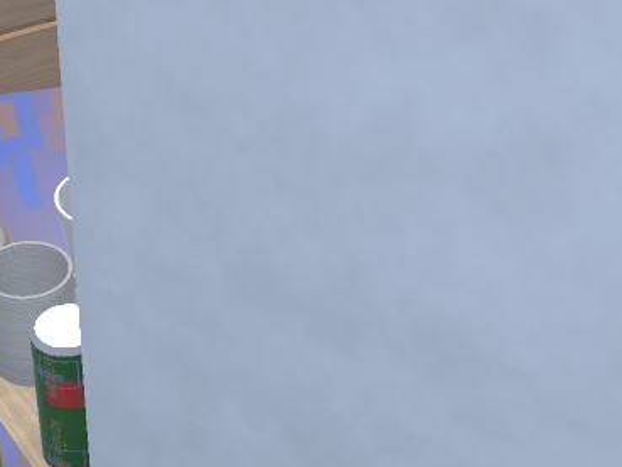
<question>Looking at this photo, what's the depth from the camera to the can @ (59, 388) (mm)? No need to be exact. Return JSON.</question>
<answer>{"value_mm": 901}</answer>
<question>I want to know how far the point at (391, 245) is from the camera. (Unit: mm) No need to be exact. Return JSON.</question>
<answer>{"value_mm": 645}</answer>
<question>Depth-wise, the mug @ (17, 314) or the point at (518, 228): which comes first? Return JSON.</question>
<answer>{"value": "point at (518, 228)"}</answer>
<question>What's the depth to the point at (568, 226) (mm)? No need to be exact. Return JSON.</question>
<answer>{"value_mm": 583}</answer>
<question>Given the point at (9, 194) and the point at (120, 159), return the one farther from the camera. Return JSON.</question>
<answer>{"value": "point at (9, 194)"}</answer>
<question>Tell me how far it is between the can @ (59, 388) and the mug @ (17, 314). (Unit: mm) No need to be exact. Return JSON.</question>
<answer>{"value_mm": 106}</answer>
